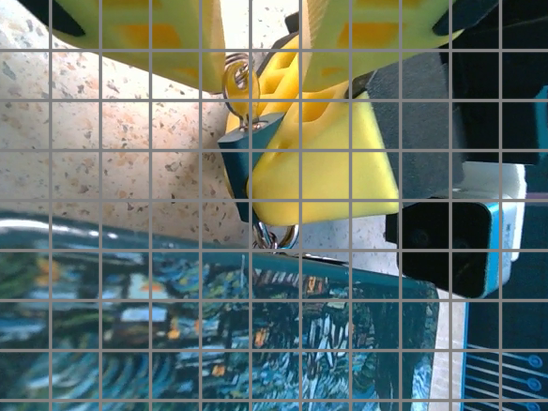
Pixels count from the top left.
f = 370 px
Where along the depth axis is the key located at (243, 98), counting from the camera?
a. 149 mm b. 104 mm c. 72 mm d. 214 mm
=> b. 104 mm
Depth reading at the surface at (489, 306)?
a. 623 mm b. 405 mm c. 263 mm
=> a. 623 mm
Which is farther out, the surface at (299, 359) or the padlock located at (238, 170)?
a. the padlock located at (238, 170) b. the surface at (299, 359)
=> a. the padlock located at (238, 170)
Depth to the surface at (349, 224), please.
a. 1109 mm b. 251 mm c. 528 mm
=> b. 251 mm
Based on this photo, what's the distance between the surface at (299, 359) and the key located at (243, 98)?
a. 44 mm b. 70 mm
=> b. 70 mm
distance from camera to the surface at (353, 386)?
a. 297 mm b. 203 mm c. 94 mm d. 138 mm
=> c. 94 mm
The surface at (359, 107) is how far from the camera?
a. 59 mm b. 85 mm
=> b. 85 mm
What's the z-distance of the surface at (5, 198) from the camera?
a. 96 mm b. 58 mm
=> a. 96 mm
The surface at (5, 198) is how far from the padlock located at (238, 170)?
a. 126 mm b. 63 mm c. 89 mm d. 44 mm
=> b. 63 mm
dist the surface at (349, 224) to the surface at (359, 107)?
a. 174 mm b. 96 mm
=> a. 174 mm
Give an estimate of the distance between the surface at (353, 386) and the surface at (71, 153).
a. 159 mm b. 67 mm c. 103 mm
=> c. 103 mm
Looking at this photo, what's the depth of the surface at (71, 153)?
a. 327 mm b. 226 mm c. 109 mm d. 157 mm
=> c. 109 mm
